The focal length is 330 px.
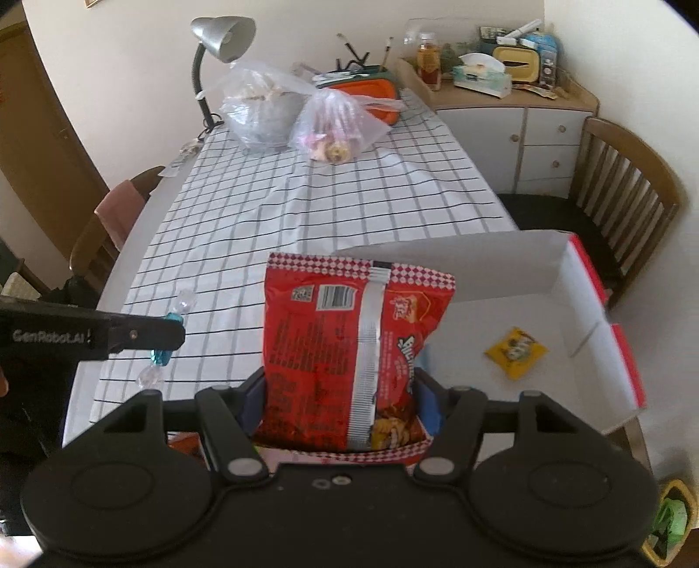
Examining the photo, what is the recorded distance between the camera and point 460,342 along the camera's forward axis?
363mm

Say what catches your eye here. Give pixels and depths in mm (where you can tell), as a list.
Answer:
- yellow packet [516,351]: 317 mm
- black-and-white checked tablecloth [328,196]: 579 mm
- red snack bag [349,344]: 130 mm
- cluttered sideboard [502,114]: 735 mm
- silver desk lamp [220,37]: 547 mm
- wooden chair [620,196]

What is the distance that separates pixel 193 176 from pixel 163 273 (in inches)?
14.08

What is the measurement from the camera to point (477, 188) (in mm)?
525

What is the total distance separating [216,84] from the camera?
638mm

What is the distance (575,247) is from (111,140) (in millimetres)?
1454

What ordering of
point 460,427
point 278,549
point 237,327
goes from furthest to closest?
1. point 237,327
2. point 460,427
3. point 278,549

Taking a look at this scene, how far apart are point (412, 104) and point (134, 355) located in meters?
0.905

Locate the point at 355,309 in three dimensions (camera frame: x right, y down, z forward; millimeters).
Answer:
(5, 5, 137)

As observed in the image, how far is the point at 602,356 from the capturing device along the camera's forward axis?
24.5cm

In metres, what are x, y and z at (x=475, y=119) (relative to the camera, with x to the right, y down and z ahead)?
(0.362, -0.492, 0.750)

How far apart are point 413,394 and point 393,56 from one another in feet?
3.637

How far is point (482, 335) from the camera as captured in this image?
1.188 feet

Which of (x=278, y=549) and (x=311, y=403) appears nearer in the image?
(x=278, y=549)

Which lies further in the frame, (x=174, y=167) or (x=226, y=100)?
(x=174, y=167)

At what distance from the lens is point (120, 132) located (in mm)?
914

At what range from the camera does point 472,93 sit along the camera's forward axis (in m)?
0.765

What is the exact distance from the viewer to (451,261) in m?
0.338
